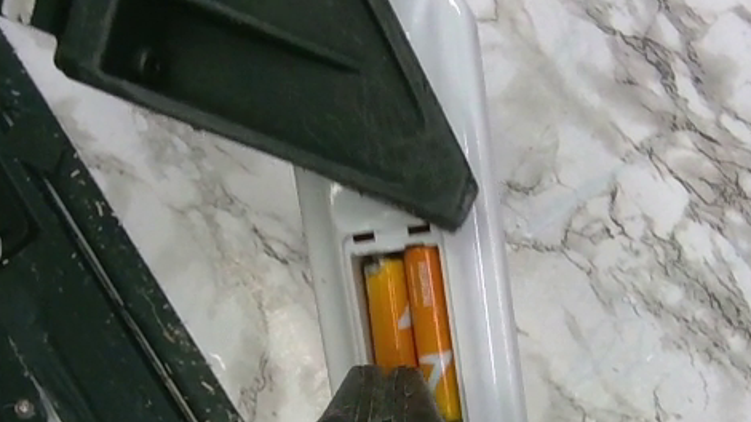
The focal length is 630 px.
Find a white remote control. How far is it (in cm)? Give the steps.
Location: (484, 294)
Opposite edges: (308, 256), (501, 232)
Span in pixels = sqrt((501 - 308)^2 + (256 - 232)^2) = 194 px
True span ≈ 4.7 cm
Depth = focal length * true span / span in pixels = 630 * 4.7 / 194 = 15.3 cm
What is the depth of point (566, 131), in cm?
34.7
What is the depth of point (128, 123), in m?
0.380
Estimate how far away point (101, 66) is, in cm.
12.4
